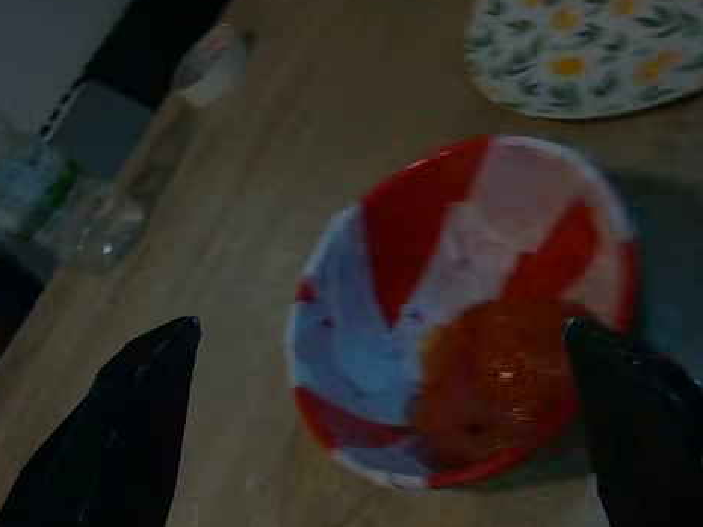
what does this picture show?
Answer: a gripper is positioned over a red and white bowl with a round red-orange object inside, on a wooden-looking surface.
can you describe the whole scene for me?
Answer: a dim, blurry view looks down at a wooden-looking surface with a red and white bowl holding a round red-orange object. dark gripper fingers reach in from both sides, and part of a white item with a yellow flower and green leaf pattern shows at the top right. a clear plastic bottle, a roll of tape and some dark items sit toward the upper left.
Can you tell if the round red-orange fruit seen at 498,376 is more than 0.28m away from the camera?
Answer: nope
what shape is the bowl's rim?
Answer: it's round.
